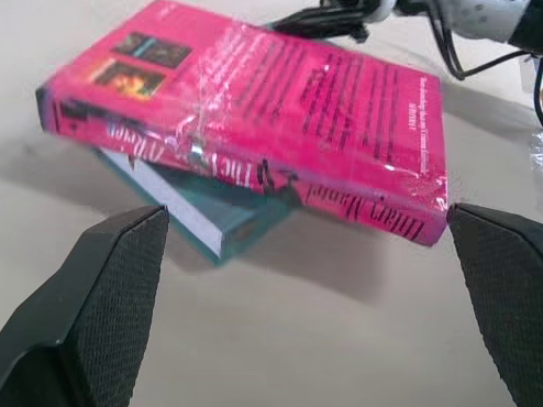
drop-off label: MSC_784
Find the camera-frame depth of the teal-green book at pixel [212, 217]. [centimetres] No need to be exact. approx. 24 cm
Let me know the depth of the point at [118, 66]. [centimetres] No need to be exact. approx. 26 cm
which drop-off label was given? MSC_784
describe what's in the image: A pink, shiny-covered book lies across a teal one on a pale surface, with dark gripper fingers on either side and some black cables at the top.
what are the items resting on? a plain, pale surface
